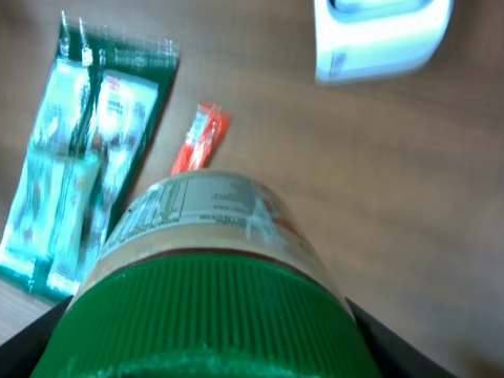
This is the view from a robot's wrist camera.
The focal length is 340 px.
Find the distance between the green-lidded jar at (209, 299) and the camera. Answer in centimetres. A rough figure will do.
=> 6 centimetres
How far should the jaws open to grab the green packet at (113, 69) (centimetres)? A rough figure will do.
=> 11 centimetres
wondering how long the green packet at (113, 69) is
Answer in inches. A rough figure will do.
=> 12 inches
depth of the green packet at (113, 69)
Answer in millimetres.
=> 353 millimetres
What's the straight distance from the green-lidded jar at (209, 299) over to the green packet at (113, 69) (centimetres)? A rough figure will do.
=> 34 centimetres
